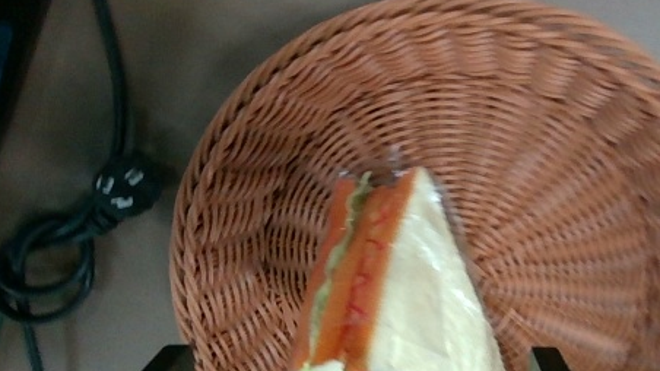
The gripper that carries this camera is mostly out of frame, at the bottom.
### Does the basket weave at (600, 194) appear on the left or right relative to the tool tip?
right

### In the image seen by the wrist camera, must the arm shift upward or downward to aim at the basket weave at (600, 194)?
up

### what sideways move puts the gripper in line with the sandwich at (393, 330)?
right by 0.7 centimeters

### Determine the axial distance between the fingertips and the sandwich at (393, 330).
5.3 centimeters

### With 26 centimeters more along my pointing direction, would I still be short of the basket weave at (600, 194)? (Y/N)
N

